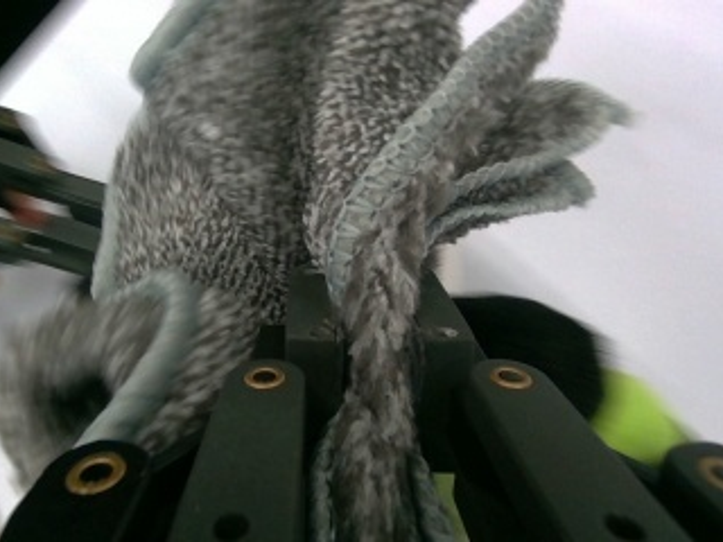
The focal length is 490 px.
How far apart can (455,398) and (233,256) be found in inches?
2.52

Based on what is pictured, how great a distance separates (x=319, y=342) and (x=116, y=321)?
6.0cm

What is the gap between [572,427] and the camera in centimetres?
6.3

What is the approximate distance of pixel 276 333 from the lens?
0.291 ft

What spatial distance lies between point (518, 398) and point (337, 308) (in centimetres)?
3.1

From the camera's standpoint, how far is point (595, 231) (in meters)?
0.196

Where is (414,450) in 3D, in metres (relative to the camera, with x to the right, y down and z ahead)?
(0.008, 0.027, 0.076)

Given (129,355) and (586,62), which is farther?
(586,62)

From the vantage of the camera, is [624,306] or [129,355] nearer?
[129,355]

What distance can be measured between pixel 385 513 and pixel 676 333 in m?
0.153

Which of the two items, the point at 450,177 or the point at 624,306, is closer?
the point at 450,177

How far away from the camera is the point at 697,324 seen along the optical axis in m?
0.178

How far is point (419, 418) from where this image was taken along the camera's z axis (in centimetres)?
8.0

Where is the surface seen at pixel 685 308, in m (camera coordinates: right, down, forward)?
(0.112, 0.013, 0.180)

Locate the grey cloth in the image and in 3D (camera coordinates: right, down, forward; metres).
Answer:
[349, 193], at (-0.002, -0.014, 0.088)

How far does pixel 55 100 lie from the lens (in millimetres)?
337

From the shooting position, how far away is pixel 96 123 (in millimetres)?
315

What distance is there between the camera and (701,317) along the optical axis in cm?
17.8
